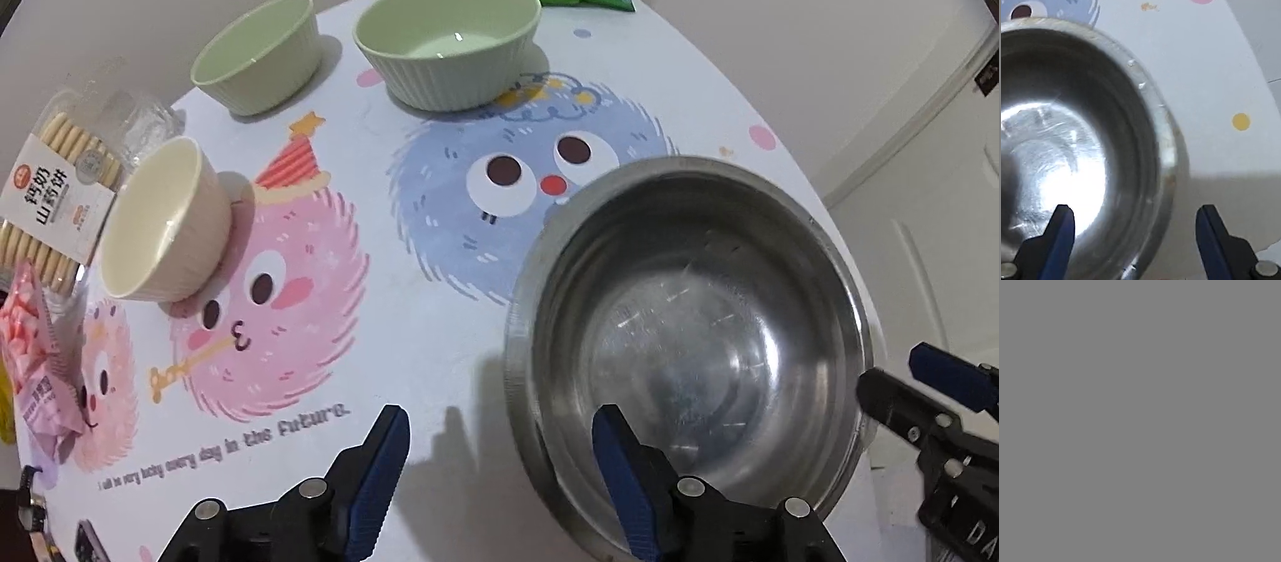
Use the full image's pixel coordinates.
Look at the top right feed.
The range from the camera to the steel bowl @ (1040, 151) is 0.189 m.
A straight line from the steel bowl @ (1040, 151) to pixel (1219, 209) would be 0.124 m long.
Judging by eye, pixel (1233, 159) is 0.194 m from the camera.
Between pixel (1068, 29) and pixel (1233, 159), the distance is 0.134 m.
In camera coordinates, pixel (1050, 208) has a depth of 0.182 m.
Pixel (1136, 80) and pixel (1050, 208) sit about 0.098 m from each other.
Pixel (1066, 239) is at a depth of 0.100 m.
